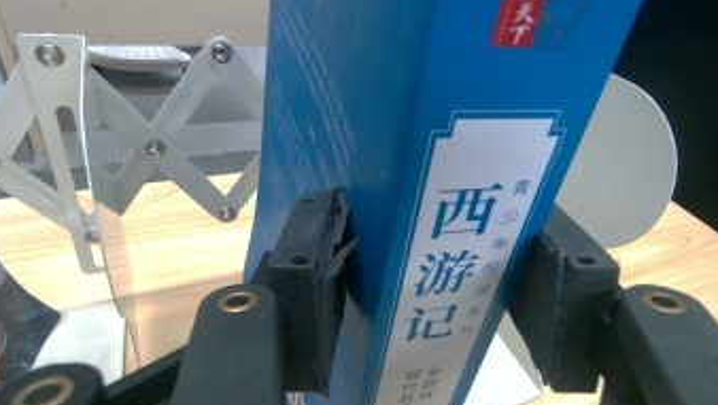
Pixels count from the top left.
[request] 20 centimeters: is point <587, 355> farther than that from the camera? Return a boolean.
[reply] False
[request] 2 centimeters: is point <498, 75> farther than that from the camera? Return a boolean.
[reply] True
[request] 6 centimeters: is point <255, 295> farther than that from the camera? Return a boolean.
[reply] True
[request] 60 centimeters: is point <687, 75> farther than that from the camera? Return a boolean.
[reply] True
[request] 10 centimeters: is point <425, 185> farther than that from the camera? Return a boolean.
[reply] False
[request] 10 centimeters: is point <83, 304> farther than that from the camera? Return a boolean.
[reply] True
